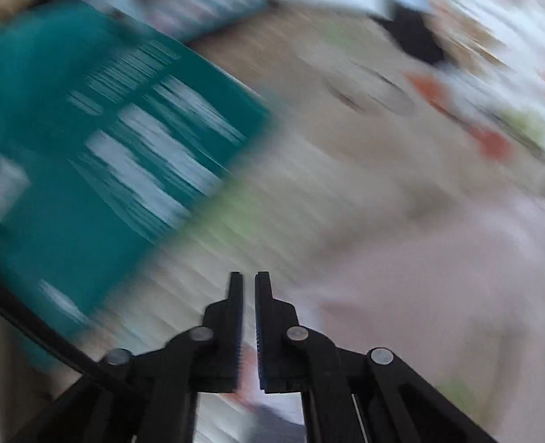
depth reading for the green packet at (87, 179): 20.5 cm
camera depth of the point at (389, 234): 23.9 cm
depth order the point at (145, 324) vs the point at (347, 233) - farther: The point at (347, 233)
the point at (456, 236) distance to camera: 23.1 cm
the point at (67, 109) or the point at (135, 36) in front: The point at (67, 109)
